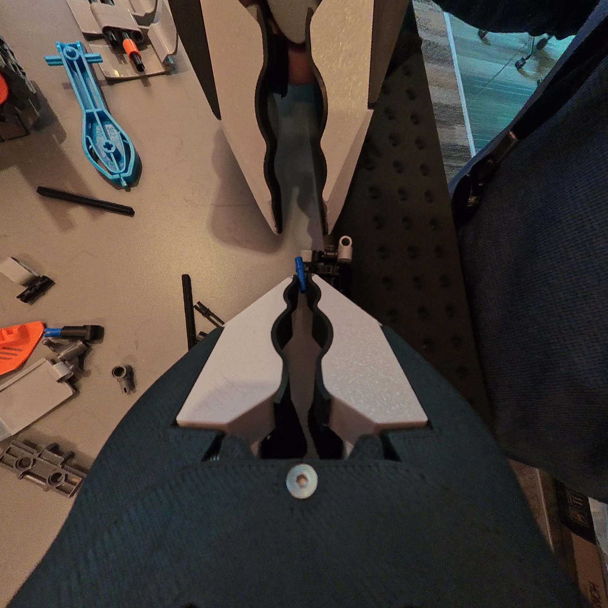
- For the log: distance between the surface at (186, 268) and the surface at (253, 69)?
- Estimated: 107 millimeters.
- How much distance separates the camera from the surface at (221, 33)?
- 107 millimeters from the camera.
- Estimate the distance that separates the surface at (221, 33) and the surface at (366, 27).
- About 60 millimeters, straight-line.
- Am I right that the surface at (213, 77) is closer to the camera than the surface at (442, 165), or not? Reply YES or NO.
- YES
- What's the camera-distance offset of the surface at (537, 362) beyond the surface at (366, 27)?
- It's 47 millimeters farther away.
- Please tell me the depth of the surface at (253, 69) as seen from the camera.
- The depth is 112 millimeters.
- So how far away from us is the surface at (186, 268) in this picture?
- 160 millimeters or so.
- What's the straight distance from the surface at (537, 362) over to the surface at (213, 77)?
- They're about 224 millimeters apart.
